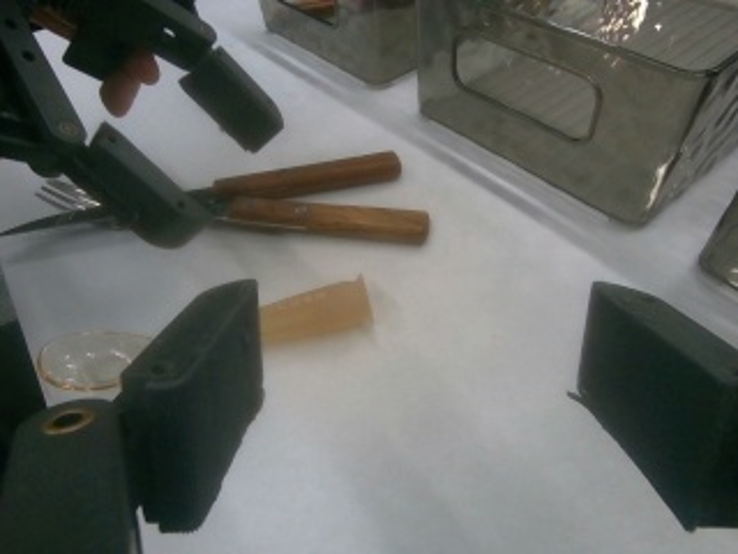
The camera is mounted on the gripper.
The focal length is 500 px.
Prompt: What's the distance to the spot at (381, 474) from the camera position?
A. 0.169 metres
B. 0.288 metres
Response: A. 0.169 metres

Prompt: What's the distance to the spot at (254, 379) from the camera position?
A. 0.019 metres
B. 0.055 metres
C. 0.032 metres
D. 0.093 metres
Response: D. 0.093 metres

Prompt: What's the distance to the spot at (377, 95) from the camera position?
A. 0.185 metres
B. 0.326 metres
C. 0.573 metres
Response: B. 0.326 metres

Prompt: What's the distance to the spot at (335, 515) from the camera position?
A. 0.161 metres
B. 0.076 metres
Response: A. 0.161 metres

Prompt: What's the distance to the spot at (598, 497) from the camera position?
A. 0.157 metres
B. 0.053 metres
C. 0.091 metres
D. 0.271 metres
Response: A. 0.157 metres

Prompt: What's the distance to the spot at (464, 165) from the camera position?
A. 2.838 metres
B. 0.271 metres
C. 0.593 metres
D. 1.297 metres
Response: B. 0.271 metres

